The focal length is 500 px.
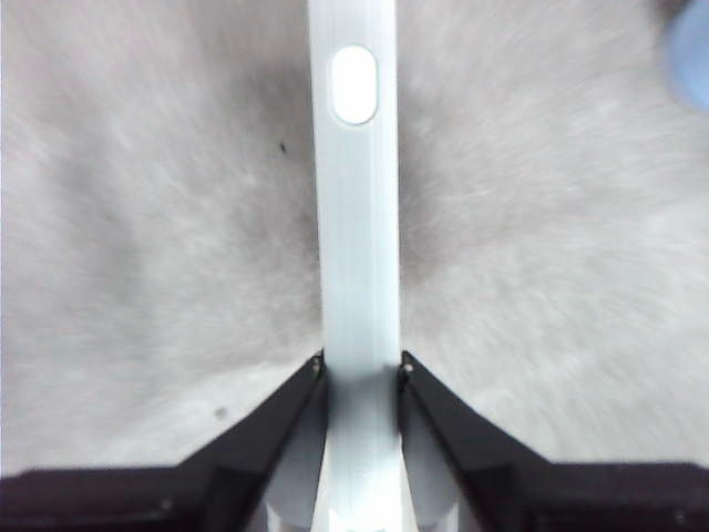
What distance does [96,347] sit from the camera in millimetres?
221

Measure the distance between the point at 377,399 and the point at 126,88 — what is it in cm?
19.4

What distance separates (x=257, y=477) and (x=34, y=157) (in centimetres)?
21.5

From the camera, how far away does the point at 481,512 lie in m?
0.069

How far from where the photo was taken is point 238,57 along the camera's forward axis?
0.233 m

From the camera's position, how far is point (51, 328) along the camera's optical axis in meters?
0.221

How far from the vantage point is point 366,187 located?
0.362 feet

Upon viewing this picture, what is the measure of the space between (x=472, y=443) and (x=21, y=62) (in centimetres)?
25.5

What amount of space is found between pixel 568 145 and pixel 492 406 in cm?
12.8

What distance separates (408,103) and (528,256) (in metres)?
0.092

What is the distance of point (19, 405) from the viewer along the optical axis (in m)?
0.218

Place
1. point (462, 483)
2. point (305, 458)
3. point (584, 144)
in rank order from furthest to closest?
point (584, 144), point (305, 458), point (462, 483)

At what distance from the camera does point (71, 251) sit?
223 millimetres

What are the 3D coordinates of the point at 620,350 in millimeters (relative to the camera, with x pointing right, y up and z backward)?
(121, -39, -236)

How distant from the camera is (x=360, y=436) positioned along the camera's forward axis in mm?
116

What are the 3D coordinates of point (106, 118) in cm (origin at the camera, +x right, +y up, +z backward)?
(-11.5, 6.7, -22.8)

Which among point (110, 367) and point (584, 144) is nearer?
point (110, 367)

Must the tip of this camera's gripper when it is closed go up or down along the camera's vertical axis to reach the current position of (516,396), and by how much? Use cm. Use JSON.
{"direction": "down", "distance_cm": 3.3}

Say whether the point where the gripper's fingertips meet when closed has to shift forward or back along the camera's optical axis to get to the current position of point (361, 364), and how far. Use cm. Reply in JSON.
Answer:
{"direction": "back", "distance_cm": 1.8}

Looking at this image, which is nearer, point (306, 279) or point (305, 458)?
point (305, 458)

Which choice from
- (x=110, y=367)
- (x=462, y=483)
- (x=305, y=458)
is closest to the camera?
(x=462, y=483)

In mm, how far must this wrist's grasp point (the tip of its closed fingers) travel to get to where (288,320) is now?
100

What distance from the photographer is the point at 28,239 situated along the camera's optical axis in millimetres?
223

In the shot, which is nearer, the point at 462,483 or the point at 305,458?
the point at 462,483

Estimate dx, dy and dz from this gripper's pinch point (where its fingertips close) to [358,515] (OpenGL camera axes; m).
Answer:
(-0.001, -0.031, 0.015)

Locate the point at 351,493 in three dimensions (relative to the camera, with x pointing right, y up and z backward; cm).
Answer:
(-0.2, -5.3, -11.7)
